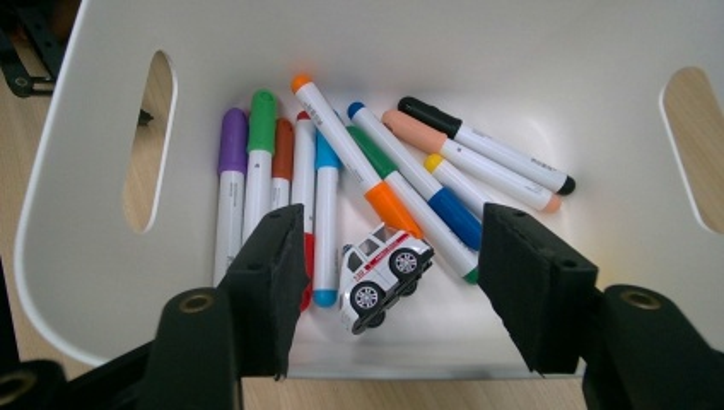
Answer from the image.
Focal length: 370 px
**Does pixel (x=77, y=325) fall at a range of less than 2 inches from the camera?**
no

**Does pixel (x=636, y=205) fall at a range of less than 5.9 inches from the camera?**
no

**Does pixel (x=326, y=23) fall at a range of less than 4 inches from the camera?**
no

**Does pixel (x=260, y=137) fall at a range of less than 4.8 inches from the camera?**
no

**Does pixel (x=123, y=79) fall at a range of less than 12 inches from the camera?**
yes

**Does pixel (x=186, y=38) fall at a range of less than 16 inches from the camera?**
yes

